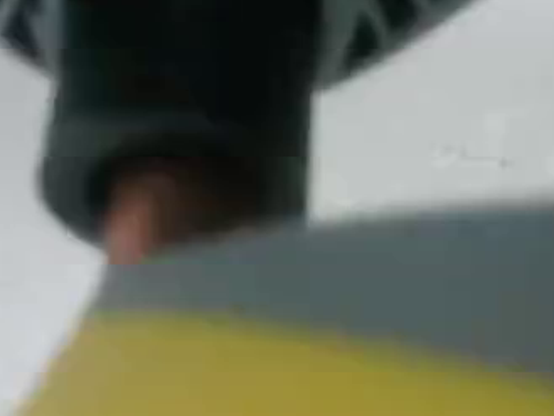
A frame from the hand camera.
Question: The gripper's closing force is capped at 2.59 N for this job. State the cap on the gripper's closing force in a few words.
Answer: 2.59 N

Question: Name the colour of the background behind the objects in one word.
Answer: White

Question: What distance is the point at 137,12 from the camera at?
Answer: 5.9 cm.

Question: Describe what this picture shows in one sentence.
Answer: A blurry close-up shows a dark, sleeve-like shape with a skin-toned patch at its opening, above a large grey and yellow object, against a pale background.

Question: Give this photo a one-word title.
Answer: Blur

